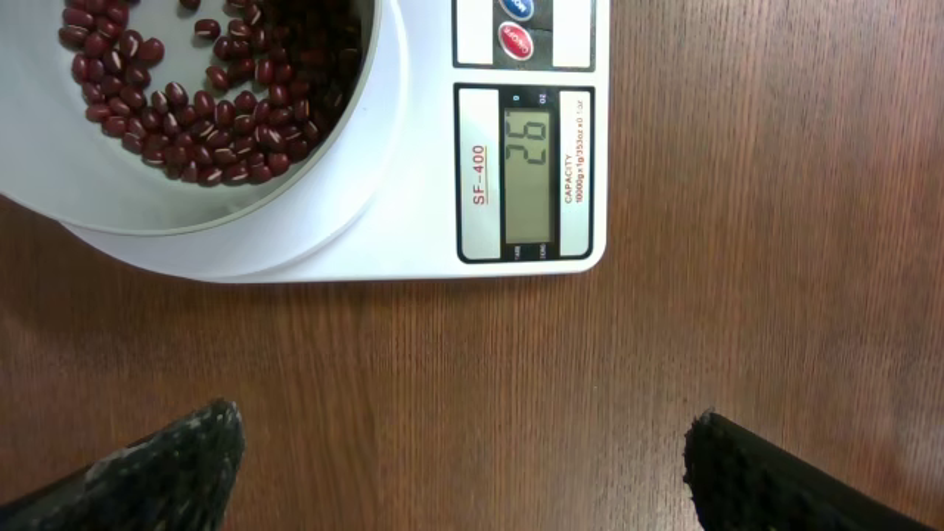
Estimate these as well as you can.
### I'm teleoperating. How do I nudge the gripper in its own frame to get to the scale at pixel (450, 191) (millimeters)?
left 8 / up 17 / forward 108

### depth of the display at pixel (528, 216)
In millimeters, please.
192

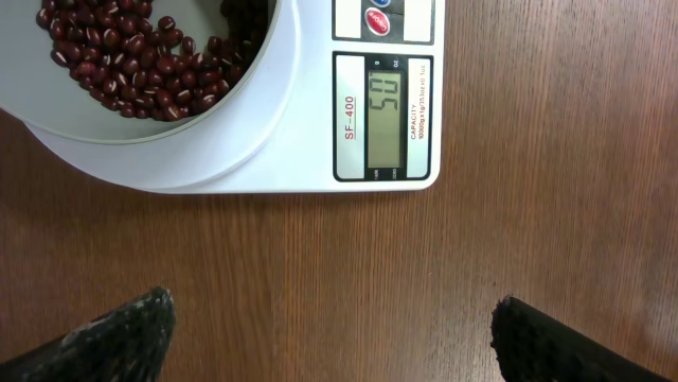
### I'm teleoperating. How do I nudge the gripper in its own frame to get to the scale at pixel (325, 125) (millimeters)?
left 7 / up 23 / forward 110

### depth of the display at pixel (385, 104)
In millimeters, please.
188

